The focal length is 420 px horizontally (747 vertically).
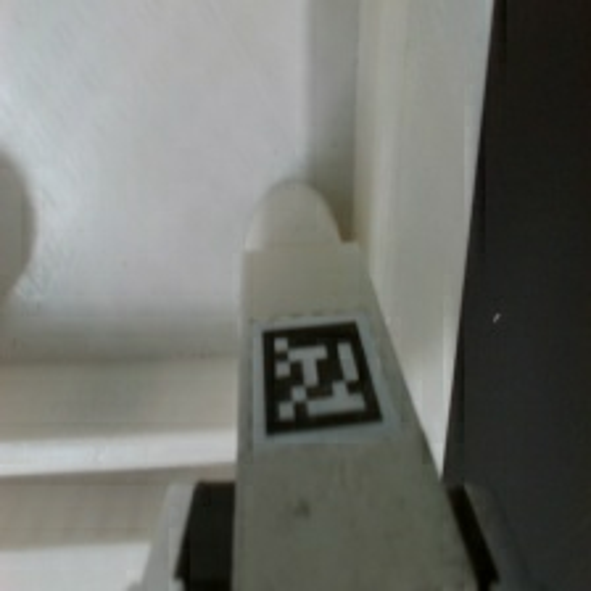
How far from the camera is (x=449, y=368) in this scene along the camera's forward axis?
122 mm

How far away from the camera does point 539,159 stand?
0.460 ft

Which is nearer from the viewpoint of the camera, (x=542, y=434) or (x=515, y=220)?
(x=515, y=220)

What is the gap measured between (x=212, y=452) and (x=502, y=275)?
10.7 centimetres

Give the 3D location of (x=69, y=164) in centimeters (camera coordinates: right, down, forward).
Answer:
(-6.9, -2.1, 12.6)

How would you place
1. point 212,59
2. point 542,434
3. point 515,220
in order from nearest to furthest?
point 212,59 → point 515,220 → point 542,434

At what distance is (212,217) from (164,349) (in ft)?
0.107

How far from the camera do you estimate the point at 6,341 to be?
13.9cm

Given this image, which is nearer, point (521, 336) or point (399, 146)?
point (399, 146)

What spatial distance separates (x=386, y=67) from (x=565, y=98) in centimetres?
7.5

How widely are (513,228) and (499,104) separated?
2.6 cm

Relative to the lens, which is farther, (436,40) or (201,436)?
(201,436)

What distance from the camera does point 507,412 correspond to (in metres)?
0.164

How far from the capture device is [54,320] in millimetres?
138

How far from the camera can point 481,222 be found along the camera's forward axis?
5.65 inches

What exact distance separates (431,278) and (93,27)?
0.102m

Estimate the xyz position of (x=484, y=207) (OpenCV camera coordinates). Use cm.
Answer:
(6.3, -1.6, 14.2)

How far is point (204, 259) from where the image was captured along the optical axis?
13.7cm

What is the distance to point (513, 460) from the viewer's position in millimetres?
170

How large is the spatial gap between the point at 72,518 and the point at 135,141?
0.074 m

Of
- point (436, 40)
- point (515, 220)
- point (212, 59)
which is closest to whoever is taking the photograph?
point (436, 40)

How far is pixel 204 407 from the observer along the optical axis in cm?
13.6

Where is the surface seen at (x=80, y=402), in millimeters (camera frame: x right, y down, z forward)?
(-71, 20, 136)
